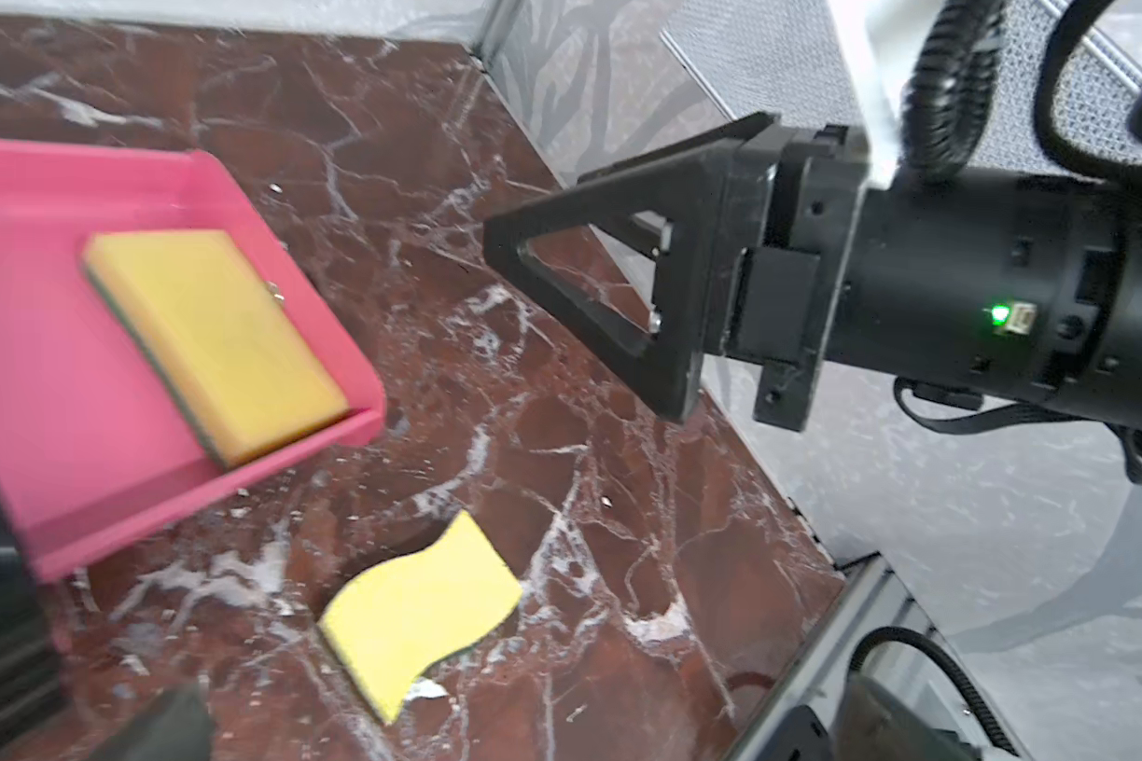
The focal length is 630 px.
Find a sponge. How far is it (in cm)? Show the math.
Position in the image: (438, 598)
Edge pixels: (346, 669), (500, 557)
Size in the image = √((500 − 346)² + (669 − 557)²) = 190 px
Real size ≈ 11.1 cm
Distance from the camera = focal length × real size / size in the image = 630 × 11.1 / 190 = 36.8 cm
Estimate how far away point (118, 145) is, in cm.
46.5
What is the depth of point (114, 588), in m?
0.32
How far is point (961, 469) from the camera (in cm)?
56.9
